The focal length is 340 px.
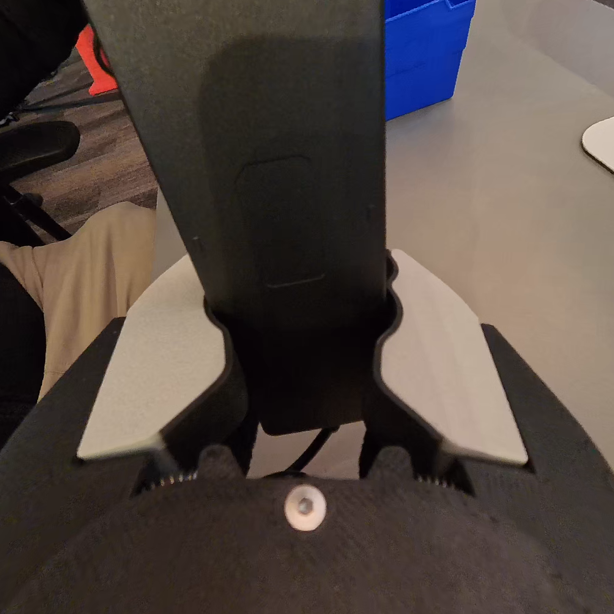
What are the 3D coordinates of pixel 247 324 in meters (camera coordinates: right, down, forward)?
(-0.016, 0.004, 0.091)

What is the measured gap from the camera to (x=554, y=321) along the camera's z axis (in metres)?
0.225

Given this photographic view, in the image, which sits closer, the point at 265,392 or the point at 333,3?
the point at 333,3

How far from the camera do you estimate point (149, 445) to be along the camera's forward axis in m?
0.063

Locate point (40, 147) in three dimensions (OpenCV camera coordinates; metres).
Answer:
(-0.304, -0.184, 0.366)

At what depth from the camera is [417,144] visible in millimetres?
334

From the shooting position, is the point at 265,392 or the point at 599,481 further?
the point at 265,392

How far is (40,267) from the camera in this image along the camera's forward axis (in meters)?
0.371

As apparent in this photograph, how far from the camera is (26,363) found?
285 millimetres

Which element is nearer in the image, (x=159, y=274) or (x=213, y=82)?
(x=213, y=82)

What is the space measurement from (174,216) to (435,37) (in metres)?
0.349

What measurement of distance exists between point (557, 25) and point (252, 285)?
1.767 feet

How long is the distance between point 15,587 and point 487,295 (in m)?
0.260

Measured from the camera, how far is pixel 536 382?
7.6cm

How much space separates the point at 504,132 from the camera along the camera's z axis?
313 mm

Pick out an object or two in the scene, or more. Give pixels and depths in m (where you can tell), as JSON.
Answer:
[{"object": "long flat black hub", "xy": [250, 43], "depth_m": 0.052}, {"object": "grey table", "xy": [513, 219], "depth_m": 0.267}, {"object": "thin black cord", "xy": [311, 448]}]

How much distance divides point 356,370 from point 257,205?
6.0cm

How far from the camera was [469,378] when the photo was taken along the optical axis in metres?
0.076
